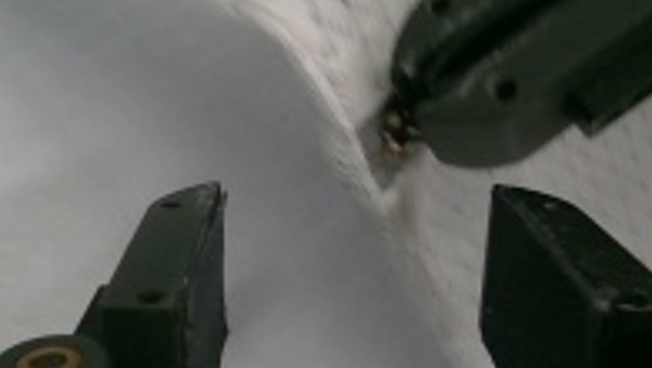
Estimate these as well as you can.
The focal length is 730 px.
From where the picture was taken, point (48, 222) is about 13 centimeters away.
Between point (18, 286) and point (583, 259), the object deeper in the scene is point (18, 286).
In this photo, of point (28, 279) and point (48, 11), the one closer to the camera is point (28, 279).
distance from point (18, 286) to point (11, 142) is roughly 3 centimeters
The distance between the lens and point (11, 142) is 14 centimeters.
